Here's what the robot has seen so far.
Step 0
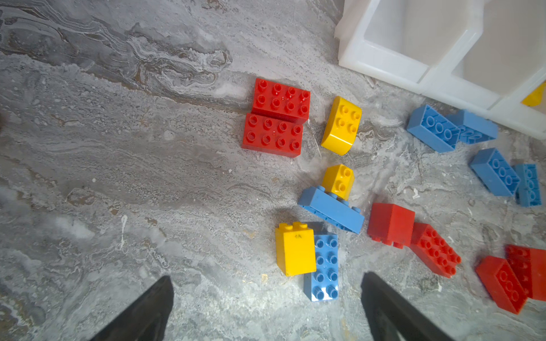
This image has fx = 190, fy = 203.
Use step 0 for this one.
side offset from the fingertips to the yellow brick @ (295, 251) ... 29 millimeters to the right
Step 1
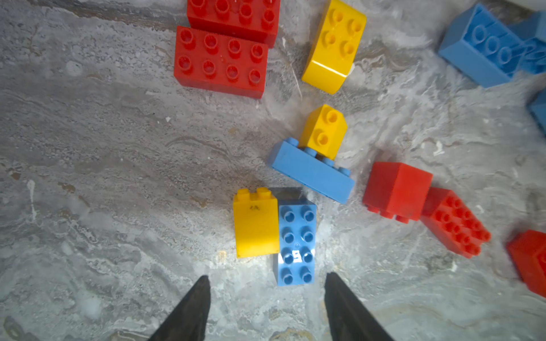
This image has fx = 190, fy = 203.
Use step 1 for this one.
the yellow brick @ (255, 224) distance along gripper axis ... 47 millimeters
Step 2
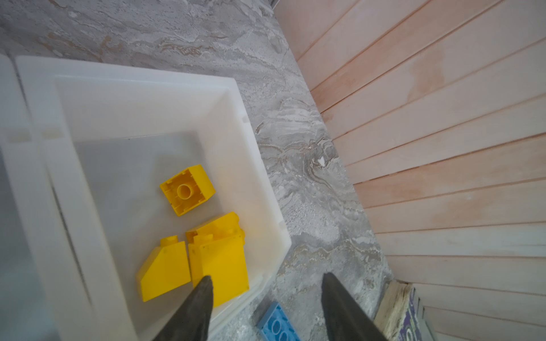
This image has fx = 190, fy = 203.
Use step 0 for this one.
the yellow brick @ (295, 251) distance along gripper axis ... 74 millimeters
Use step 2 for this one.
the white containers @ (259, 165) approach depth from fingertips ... 85 millimeters
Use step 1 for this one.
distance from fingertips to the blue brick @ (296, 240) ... 69 millimeters
